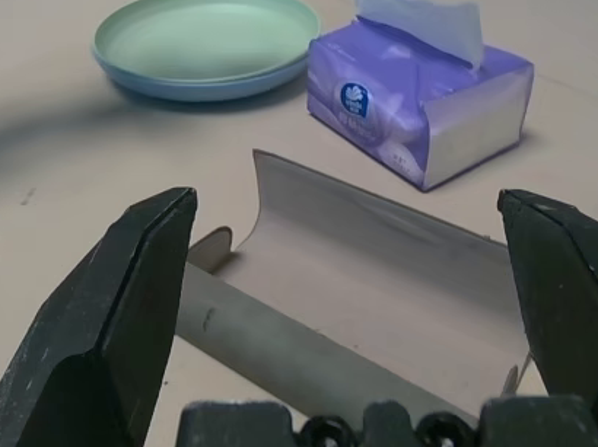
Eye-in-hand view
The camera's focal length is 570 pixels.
true width of the tissue at [407, 82] ... 0.141m
the tissue at [407, 82] camera depth ... 0.343m
